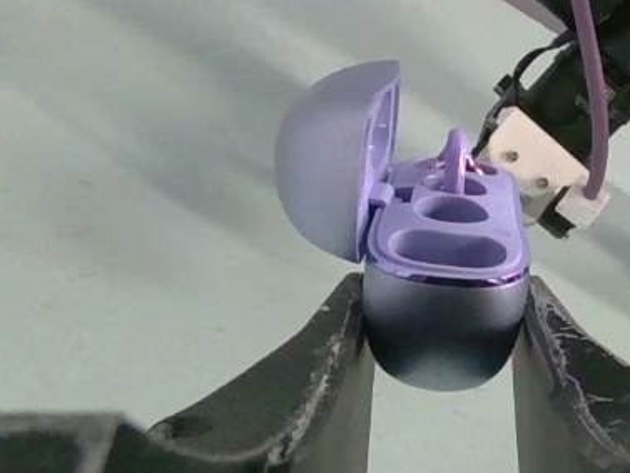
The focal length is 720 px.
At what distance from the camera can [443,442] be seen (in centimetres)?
11.0

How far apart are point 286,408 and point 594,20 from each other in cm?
34.6

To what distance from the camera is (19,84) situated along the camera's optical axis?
0.512m

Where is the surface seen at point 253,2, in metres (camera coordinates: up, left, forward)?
(0.202, 0.051, 0.631)

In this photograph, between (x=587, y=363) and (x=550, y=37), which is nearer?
(x=587, y=363)

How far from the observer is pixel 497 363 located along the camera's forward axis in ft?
0.315

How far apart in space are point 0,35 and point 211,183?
0.177 m

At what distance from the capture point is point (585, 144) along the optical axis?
0.398 m

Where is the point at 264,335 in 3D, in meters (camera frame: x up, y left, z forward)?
(-0.059, 0.027, 0.452)

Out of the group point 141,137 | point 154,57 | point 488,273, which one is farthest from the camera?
point 154,57

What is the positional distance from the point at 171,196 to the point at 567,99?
26.0cm

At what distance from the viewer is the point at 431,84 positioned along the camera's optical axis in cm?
63.7

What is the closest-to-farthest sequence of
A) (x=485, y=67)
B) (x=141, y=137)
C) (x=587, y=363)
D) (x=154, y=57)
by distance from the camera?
(x=587, y=363)
(x=141, y=137)
(x=154, y=57)
(x=485, y=67)

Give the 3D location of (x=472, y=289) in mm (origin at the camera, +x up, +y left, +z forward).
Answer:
(-9, -25, 113)

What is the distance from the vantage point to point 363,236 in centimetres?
13.3

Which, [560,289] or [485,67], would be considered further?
[485,67]

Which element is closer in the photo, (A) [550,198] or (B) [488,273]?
(B) [488,273]

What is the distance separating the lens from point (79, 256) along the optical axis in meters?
0.450

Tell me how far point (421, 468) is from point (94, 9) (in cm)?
56.9

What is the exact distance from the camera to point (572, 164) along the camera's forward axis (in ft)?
1.185

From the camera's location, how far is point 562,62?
39.6 cm

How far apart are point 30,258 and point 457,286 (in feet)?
1.230

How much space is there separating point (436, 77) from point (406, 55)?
3.4cm
